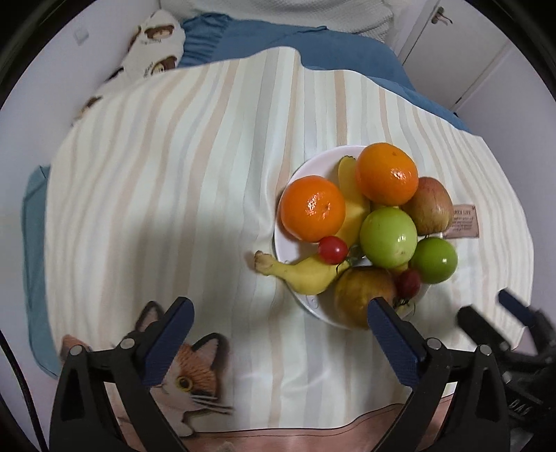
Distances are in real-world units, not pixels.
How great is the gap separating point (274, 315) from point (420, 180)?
0.675 feet

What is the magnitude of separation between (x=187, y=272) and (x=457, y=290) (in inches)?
12.28

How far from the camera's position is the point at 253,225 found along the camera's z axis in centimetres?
19.8

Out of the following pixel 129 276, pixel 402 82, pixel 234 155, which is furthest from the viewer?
pixel 402 82

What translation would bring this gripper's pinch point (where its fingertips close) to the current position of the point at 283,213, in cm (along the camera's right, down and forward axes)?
(0.5, -5.5, 6.0)

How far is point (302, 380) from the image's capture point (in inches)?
7.15

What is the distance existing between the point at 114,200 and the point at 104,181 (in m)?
0.037

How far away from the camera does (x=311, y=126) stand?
0.232m

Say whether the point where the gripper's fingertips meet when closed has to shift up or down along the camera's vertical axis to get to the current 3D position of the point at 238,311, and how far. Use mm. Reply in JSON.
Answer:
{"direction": "down", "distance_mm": 36}

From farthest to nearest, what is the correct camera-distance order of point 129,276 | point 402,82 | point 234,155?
1. point 402,82
2. point 234,155
3. point 129,276

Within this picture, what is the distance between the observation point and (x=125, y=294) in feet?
0.534

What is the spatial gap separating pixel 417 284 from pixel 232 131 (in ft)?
0.812

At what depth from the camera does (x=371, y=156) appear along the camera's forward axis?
0.169m

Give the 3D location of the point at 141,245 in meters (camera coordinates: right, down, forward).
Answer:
(-0.130, 0.009, 0.175)

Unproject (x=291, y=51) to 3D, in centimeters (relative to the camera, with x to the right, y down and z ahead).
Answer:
(1.6, -22.8, 19.4)

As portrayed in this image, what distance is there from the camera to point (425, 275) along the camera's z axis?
18.6 cm

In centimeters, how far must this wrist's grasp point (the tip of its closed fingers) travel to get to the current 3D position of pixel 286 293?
7.7

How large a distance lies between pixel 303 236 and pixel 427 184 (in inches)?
5.69

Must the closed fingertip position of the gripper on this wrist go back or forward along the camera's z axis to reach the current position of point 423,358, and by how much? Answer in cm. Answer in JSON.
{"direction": "back", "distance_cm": 7.3}

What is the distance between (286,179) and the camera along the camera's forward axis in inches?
8.35

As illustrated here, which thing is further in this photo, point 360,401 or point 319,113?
point 319,113

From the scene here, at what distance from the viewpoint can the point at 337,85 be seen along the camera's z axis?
0.760ft

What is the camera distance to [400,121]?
0.835 ft

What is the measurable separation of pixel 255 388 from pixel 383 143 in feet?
0.861

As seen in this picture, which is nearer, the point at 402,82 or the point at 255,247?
the point at 255,247

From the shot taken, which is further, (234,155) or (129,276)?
(234,155)

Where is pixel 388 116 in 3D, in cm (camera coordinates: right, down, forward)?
(16.3, -17.7, 25.2)
